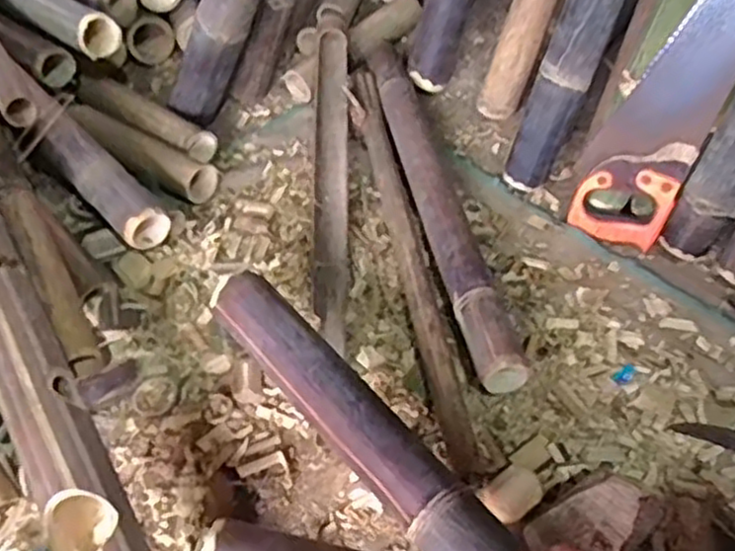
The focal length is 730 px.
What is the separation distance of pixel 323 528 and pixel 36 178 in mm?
693

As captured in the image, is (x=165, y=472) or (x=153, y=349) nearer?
(x=165, y=472)

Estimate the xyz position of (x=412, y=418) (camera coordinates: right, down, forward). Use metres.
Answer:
(0.049, 0.150, 0.760)

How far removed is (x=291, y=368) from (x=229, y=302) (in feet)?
0.331

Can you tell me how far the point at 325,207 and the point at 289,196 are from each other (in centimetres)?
7.4

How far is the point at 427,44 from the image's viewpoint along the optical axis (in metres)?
1.069

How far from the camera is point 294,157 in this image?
1.052m

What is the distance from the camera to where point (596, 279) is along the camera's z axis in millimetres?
869

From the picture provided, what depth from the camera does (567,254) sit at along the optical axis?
2.968ft

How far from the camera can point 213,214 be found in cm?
98.3

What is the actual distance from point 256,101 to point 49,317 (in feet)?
1.723

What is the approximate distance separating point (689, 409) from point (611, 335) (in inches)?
4.63

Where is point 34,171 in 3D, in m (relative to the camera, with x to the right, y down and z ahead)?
(-0.478, -0.150, 1.089)

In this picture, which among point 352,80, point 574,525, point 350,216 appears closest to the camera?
point 574,525

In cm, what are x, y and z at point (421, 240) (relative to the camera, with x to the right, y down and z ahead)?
(7.0, -4.3, 90.8)

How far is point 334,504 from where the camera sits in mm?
712

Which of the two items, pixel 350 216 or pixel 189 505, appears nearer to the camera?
pixel 189 505

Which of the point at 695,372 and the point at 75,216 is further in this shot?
the point at 75,216

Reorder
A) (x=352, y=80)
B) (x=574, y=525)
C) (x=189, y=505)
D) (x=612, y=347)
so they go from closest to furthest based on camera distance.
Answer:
1. (x=574, y=525)
2. (x=189, y=505)
3. (x=612, y=347)
4. (x=352, y=80)

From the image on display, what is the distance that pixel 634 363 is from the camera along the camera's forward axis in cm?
78.3

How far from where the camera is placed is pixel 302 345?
68.8 centimetres

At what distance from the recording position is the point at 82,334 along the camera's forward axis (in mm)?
771

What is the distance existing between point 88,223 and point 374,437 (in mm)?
552
